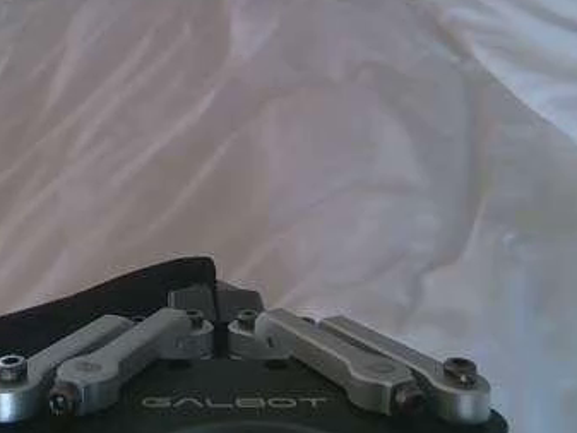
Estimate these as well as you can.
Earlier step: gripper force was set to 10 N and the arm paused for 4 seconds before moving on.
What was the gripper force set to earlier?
The gripper force was set to 10 N.
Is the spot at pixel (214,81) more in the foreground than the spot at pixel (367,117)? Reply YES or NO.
NO
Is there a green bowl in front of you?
No, there isn't.
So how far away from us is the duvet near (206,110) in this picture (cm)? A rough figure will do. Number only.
75
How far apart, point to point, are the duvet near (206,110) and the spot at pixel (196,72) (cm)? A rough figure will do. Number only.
11
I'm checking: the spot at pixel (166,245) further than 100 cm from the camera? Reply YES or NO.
NO
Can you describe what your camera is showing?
My gripper, with silver links on a dark body, is in front of a wide expanse of wrinkled white fabric, with something black at the lower left.
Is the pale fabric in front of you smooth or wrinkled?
It is wrinkled, with creases running across it.
